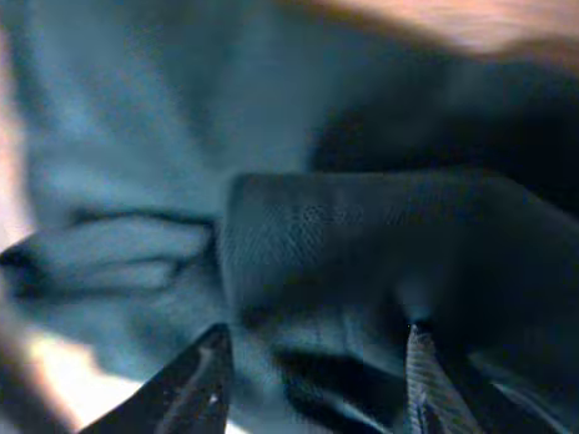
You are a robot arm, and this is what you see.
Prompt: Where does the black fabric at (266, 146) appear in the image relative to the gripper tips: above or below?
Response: above

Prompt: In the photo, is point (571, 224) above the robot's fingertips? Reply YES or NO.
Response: YES

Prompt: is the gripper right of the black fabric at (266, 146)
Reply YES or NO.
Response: YES

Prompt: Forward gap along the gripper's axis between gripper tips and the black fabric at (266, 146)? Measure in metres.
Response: 0.069 metres

